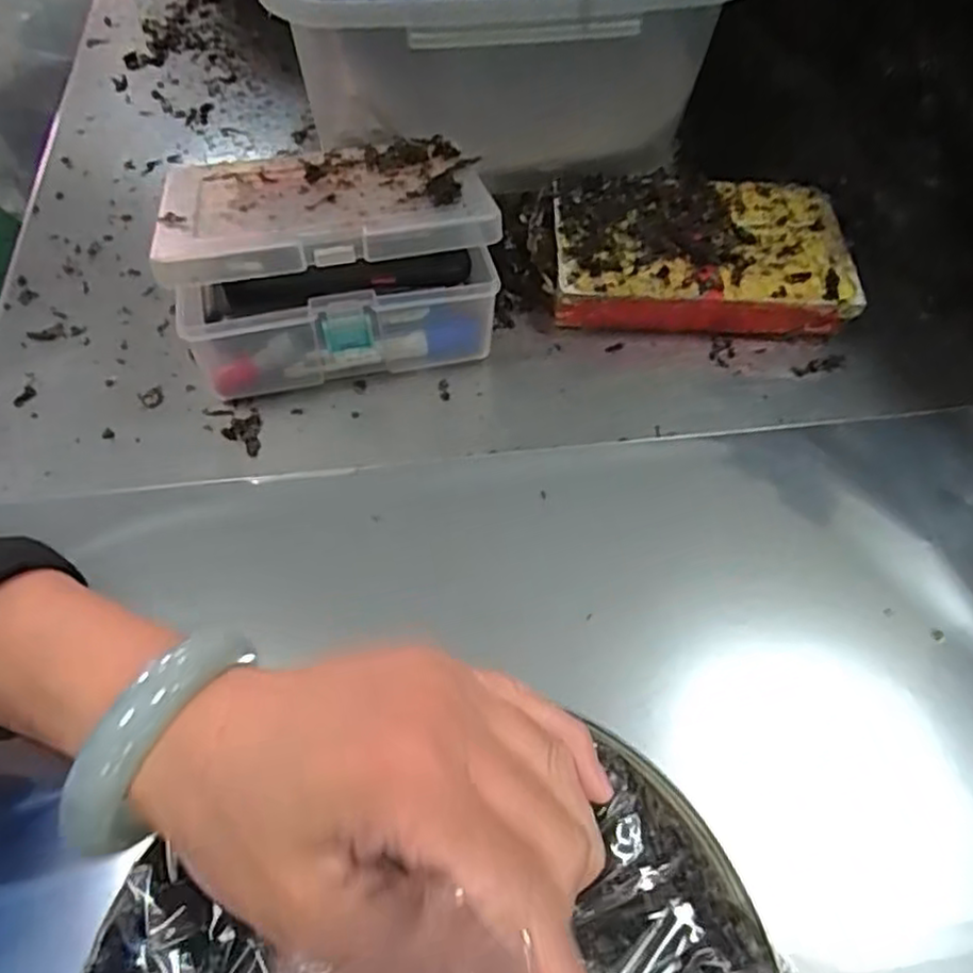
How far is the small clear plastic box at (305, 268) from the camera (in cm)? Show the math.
Edge pixels: (150, 266), (495, 266)
Physical size ≈ 20.6 cm
Size in the image = 495 − 150 = 345 px
Focal length ≈ 730 px
Depth = focal length × physical size / size in the image = 730 × 20.6 / 345 = 43.6 cm
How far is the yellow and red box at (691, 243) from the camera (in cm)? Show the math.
Edge pixels: (555, 247), (854, 260)
Physical size ≈ 20.0 cm
Size in the image = √((854 − 555)² + (260 − 247)²) = 299 px
Depth = focal length × physical size / size in the image = 730 × 20.0 / 299 = 48.8 cm
